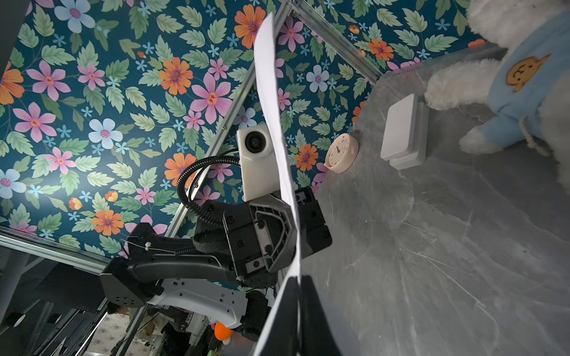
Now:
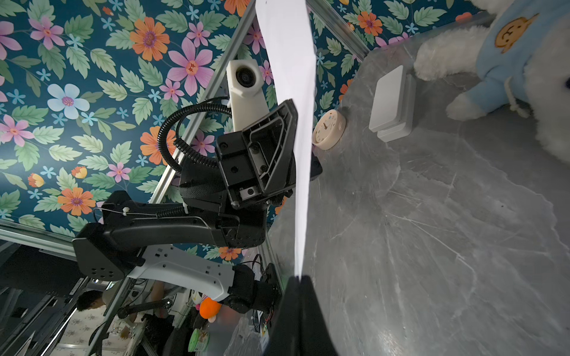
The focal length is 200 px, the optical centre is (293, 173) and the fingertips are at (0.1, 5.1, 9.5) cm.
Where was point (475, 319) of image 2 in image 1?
out of view
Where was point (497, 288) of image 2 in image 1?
[522, 345]
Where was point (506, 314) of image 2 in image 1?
out of view
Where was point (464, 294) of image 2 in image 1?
[486, 347]
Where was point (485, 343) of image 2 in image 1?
out of view
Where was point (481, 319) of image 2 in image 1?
out of view
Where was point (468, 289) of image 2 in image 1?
[489, 342]
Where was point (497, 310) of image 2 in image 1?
out of view
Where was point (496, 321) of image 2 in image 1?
out of view
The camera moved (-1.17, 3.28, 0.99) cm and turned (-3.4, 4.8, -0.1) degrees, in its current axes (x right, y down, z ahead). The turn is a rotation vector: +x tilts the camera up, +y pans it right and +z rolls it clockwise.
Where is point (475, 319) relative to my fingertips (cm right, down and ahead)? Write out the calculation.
Same point in image 1: out of view, so can't triangulate
Depth ≈ 22.7 cm
Right of the camera ≈ 20.7 cm
Down from the camera ≈ 15.5 cm
Offset = (right, down, depth) − fingertips = (20.7, 15.5, 22.7) − (0.1, 5.1, 9.5) = (20.6, 10.4, 13.2) cm
Between the fingers? no
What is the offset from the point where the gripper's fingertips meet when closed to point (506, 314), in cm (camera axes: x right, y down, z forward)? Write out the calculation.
Same point in image 1: out of view, so can't triangulate
Depth ≈ 21.0 cm
Right of the camera ≈ 22.4 cm
Down from the camera ≈ 14.0 cm
Offset = (right, down, depth) − fingertips = (22.4, 14.0, 21.0) − (0.1, 5.1, 9.5) = (22.3, 8.9, 11.5) cm
Between the fingers? no
